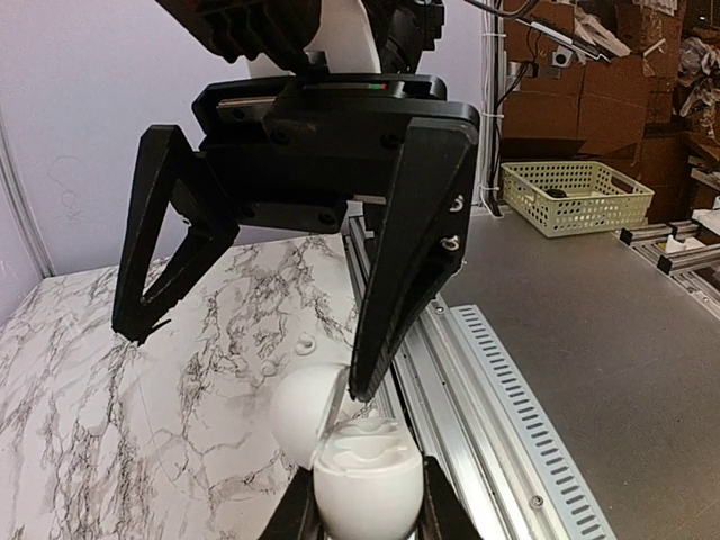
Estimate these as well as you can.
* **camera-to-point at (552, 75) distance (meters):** 0.686
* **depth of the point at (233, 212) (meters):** 0.167
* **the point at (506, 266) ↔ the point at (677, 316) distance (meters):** 0.286
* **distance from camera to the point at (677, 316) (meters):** 0.426
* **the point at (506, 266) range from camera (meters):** 0.571
